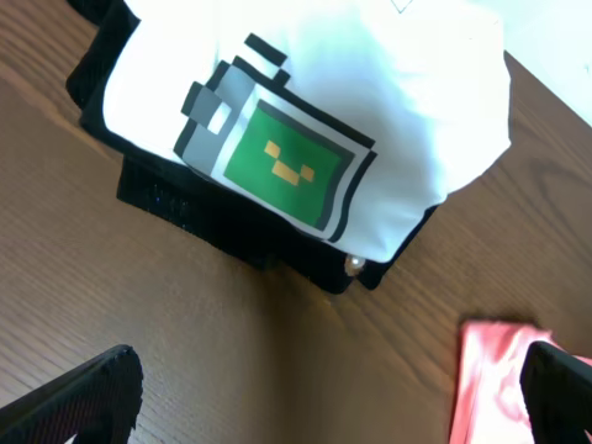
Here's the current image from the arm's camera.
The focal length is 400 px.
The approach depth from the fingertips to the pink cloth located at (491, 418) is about 6.2 inches.
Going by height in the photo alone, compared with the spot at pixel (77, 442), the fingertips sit higher.
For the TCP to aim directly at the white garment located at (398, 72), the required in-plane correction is 1.9 inches to the right and 1.8 inches up.
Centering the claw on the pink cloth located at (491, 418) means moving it 5.5 inches to the right and 8.7 inches down.
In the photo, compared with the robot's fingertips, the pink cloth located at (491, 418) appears lower.
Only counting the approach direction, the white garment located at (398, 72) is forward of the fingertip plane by 8.2 inches.
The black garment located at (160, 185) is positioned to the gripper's left.
